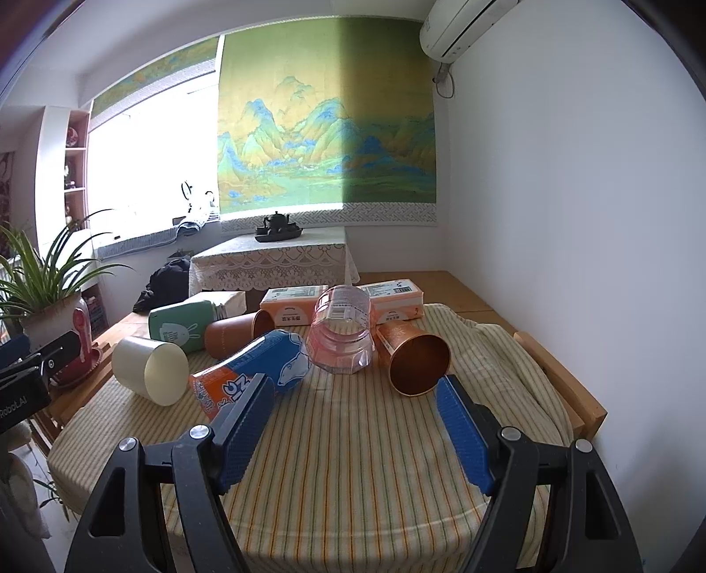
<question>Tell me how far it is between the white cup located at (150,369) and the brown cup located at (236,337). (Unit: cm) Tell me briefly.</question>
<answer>approx 11.9cm</answer>
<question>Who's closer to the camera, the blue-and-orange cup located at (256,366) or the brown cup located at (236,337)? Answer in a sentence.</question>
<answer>The blue-and-orange cup is nearer.</answer>
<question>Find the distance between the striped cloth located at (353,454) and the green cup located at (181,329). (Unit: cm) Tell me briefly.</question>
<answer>Roughly 28.8cm.</answer>
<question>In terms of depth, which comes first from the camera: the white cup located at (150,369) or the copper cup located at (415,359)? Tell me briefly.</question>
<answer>the white cup</answer>
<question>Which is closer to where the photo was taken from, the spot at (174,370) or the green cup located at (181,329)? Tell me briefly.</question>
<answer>Going with the spot at (174,370).</answer>
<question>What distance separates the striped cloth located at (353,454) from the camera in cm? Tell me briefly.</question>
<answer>21.5cm.</answer>
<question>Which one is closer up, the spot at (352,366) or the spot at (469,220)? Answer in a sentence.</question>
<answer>The spot at (352,366) is closer.</answer>
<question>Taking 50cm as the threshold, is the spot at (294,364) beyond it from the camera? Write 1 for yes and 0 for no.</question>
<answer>0</answer>
